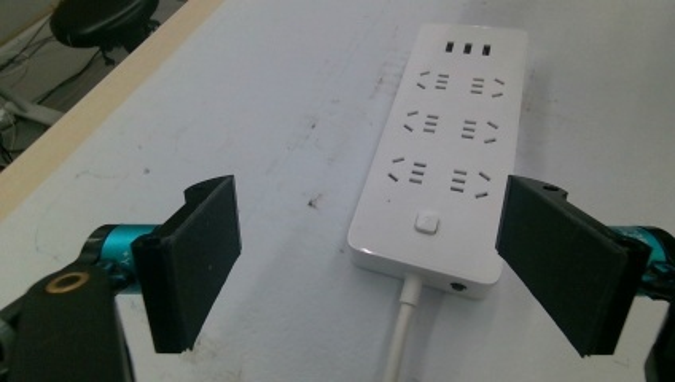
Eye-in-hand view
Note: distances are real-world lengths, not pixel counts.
distance the spot at (632, 296) to the spot at (362, 206) - 15.1 centimetres
the spot at (444, 303) z distance from camera - 20.3 centimetres
distance camera to the spot at (417, 233) - 19.8 centimetres
depth order the spot at (10, 121) vs the spot at (394, 188) - farther - the spot at (10, 121)
the spot at (394, 188) distance from the spot at (444, 303) - 7.4 centimetres
camera-to-spot at (362, 206) distance - 21.2 centimetres
Euclidean distance the spot at (147, 51) to the spot at (10, 121) - 186.5 centimetres
